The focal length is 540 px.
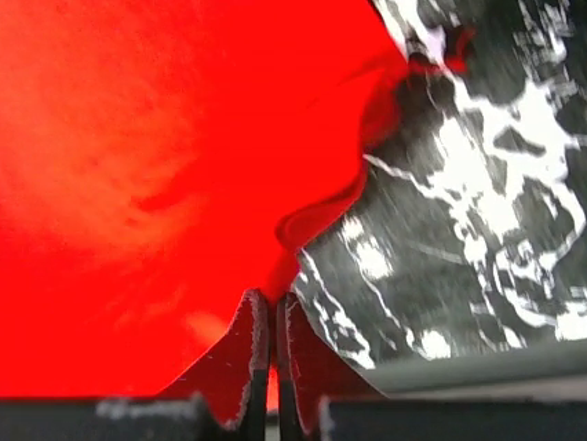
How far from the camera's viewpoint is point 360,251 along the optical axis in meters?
0.253

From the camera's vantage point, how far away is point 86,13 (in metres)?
0.245

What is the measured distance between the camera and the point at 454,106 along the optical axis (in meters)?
0.193

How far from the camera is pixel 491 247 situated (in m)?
0.219

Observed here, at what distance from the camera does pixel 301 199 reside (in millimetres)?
236

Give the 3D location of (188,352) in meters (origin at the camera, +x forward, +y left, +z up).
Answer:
(0.310, 0.061, -0.076)

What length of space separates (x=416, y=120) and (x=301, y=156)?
50 mm

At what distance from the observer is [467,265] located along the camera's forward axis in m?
0.229

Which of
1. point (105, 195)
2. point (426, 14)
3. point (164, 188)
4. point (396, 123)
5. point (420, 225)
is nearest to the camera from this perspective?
point (426, 14)

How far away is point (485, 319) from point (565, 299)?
1.41 inches

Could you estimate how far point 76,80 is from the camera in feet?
0.887

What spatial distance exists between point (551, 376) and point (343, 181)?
0.130 meters

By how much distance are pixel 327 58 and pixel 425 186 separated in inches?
2.49

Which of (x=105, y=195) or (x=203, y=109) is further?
(x=105, y=195)

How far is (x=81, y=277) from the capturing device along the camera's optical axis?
1.175 ft

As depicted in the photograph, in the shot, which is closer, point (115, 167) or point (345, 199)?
point (345, 199)

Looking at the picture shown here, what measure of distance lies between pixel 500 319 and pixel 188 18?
184 millimetres

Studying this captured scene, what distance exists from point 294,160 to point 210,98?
46 millimetres

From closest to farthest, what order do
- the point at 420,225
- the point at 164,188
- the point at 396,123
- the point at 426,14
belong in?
the point at 426,14 → the point at 396,123 → the point at 420,225 → the point at 164,188

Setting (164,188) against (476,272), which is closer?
(476,272)

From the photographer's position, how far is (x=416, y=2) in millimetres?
179

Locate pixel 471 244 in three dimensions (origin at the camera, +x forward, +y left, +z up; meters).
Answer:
(0.222, -0.073, -0.010)

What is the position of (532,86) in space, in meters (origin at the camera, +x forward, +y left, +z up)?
(0.177, -0.078, 0.044)
